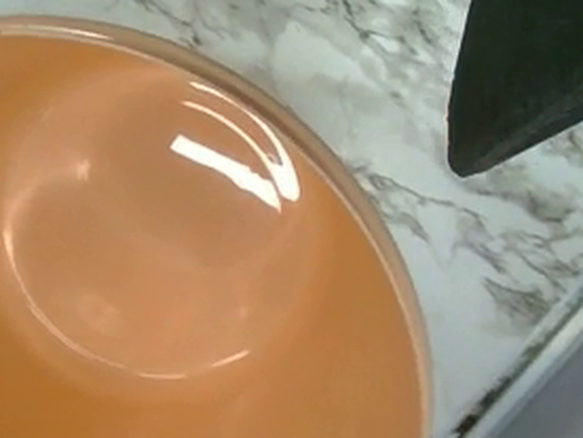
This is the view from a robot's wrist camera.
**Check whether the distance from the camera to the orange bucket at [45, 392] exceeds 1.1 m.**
No.

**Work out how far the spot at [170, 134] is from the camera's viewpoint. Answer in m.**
0.468 m.

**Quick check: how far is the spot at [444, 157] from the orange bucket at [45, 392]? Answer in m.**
0.256 m.

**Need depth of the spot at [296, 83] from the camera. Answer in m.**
0.464 m.

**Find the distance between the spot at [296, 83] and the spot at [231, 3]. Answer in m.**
0.056 m.

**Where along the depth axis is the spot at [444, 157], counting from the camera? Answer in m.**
0.474 m.

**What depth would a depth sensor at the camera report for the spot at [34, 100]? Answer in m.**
0.457 m.

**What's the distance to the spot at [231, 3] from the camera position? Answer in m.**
0.453 m.

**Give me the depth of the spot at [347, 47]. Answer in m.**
0.460 m.

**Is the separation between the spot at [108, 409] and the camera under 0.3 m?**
No.

